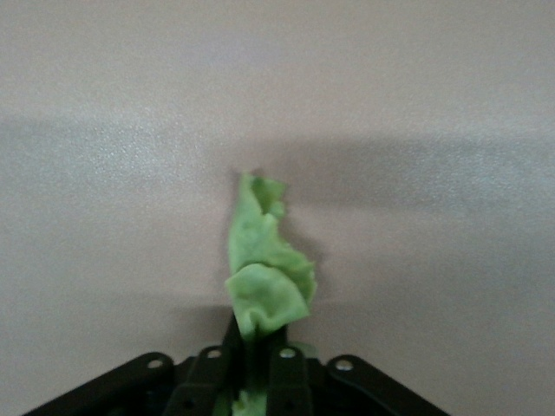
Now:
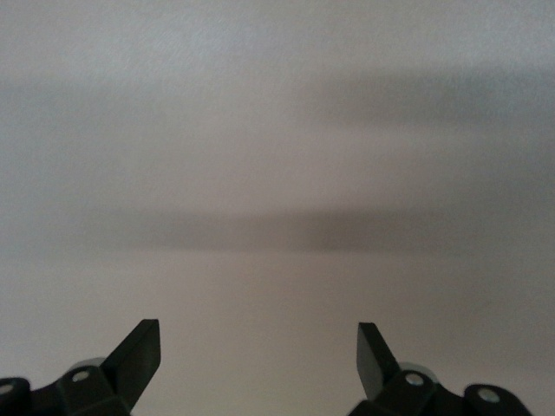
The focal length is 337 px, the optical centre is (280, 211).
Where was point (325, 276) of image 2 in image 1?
out of view
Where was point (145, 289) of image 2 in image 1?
out of view
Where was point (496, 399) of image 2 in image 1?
on the gripper
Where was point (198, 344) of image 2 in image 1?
out of view
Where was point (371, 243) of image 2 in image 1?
out of view
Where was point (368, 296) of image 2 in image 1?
out of view
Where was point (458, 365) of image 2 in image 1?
out of view
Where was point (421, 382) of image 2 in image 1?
on the gripper
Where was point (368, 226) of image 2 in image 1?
out of view
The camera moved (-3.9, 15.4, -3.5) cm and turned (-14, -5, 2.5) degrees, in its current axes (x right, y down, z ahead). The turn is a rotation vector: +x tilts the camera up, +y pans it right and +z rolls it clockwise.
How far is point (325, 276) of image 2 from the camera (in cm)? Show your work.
Same point in image 1: out of view, so can't triangulate
Estimated depth ≈ 27.6 cm
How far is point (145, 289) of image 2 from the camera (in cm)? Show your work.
Same point in image 1: out of view, so can't triangulate
Estimated depth ≈ 29.6 cm
